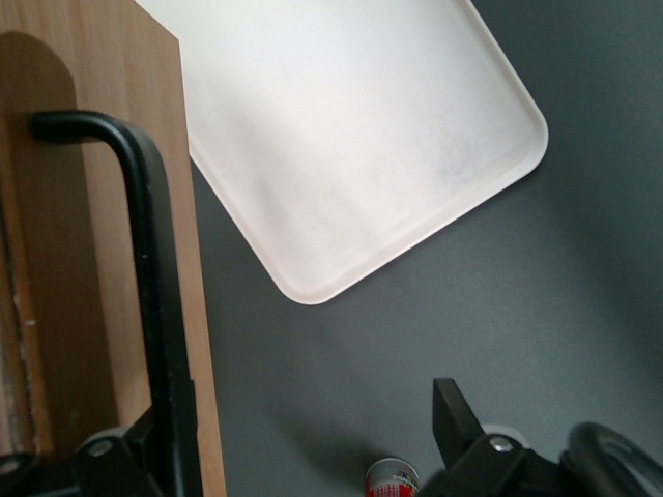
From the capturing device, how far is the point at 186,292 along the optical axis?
0.207 metres

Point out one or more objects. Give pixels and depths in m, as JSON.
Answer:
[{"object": "cream tray", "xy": [352, 136], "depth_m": 0.355}, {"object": "black bar handle", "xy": [155, 269], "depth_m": 0.107}]

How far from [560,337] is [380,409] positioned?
180 mm

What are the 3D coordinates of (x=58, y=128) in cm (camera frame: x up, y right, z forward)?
(3.3, -7.7, 10.9)

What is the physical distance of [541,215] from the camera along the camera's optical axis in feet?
1.146

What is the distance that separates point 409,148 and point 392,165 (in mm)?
21

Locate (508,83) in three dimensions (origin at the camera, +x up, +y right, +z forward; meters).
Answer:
(0.141, 0.146, 0.336)

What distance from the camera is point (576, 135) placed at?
33.8 cm

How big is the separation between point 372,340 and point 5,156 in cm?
32.1

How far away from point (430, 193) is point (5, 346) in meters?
0.313

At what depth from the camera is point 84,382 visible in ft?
0.403

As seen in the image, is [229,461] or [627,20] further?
[229,461]

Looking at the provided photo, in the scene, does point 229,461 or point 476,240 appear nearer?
point 476,240

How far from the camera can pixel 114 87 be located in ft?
0.510

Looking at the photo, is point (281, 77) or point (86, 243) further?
point (281, 77)

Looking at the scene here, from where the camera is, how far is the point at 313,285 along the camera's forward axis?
1.231 feet

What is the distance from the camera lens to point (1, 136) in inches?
4.01

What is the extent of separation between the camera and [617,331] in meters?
0.356
